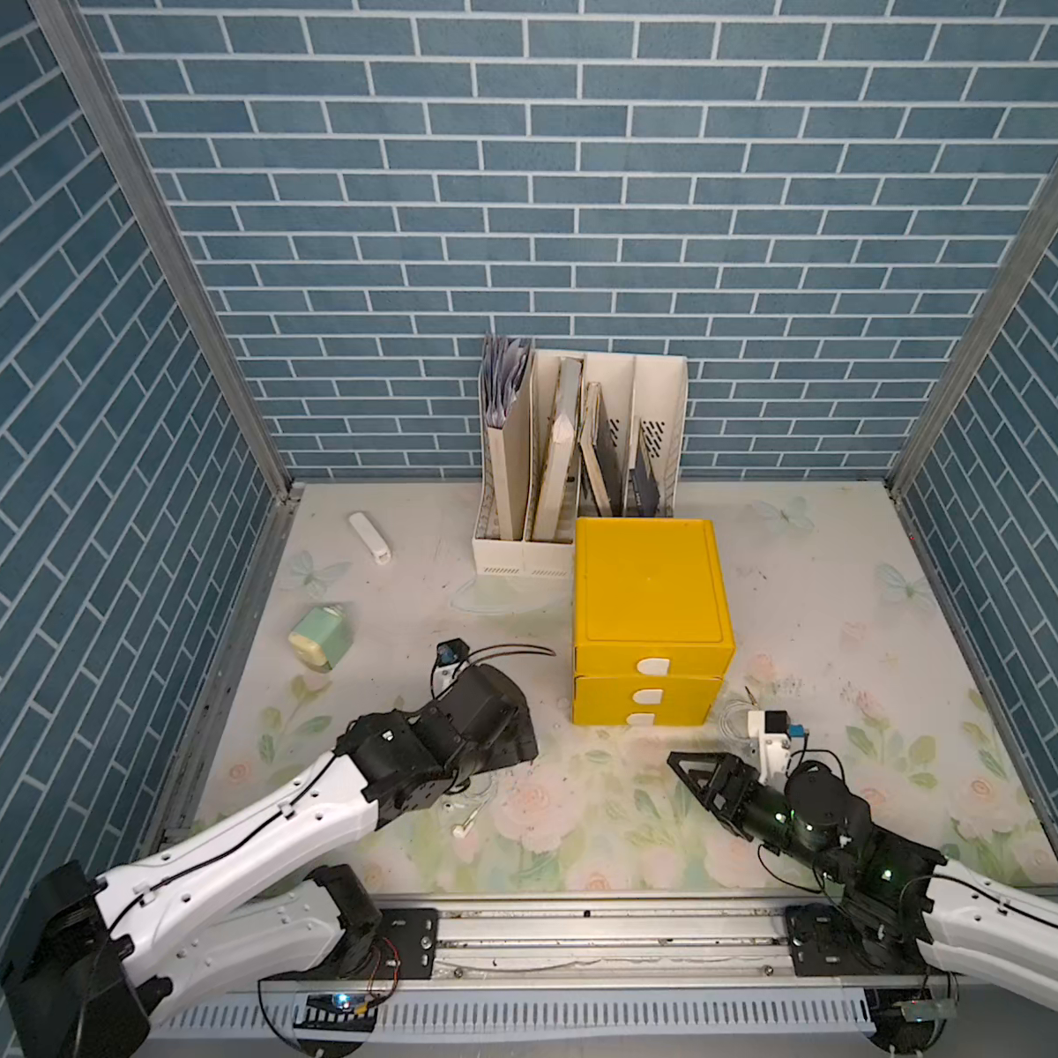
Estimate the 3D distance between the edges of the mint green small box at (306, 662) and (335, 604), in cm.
9.3
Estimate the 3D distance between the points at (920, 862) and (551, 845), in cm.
41.8
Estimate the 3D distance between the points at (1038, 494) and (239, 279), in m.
1.191
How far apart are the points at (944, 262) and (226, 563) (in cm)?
121.7
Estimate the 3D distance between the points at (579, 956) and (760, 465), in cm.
87.7
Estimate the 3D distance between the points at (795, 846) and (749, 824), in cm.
5.2
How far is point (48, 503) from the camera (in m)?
0.704
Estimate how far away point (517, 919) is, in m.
0.782
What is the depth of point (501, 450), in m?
0.893
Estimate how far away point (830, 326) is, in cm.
102.6
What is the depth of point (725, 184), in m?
0.859
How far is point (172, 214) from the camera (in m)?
0.885
